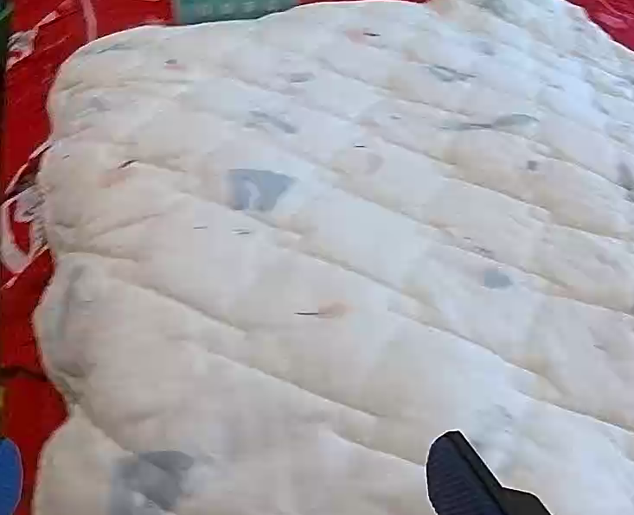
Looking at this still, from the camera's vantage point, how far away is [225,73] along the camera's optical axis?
46.8cm

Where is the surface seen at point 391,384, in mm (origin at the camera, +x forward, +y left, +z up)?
(241, -36, -58)

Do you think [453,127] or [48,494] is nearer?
[48,494]

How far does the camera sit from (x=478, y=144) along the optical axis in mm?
418

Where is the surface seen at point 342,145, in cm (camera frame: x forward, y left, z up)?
(39.7, -2.1, 8.4)

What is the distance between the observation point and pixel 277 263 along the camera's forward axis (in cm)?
29.2

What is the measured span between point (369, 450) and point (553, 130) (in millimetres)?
355

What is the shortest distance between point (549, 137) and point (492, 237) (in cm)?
15.9

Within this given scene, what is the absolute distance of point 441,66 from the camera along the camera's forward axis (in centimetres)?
51.9

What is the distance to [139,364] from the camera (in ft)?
0.796

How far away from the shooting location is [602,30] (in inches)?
27.68

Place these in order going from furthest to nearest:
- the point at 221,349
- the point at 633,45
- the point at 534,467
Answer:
the point at 633,45 → the point at 221,349 → the point at 534,467

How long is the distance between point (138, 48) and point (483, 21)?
0.439 meters

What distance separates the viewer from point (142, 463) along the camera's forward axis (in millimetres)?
214

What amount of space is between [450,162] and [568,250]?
0.379 ft

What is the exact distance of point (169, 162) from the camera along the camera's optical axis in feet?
1.150

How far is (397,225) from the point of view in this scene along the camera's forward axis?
33.5 cm

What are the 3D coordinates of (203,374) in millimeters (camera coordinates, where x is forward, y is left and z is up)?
(240, 52, -55)

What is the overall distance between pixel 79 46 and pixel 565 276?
62.5 centimetres

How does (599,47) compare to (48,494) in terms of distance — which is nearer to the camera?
(48,494)

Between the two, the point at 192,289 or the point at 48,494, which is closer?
the point at 48,494

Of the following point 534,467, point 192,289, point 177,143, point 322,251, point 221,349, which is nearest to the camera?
point 534,467

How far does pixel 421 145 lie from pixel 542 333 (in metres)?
0.190
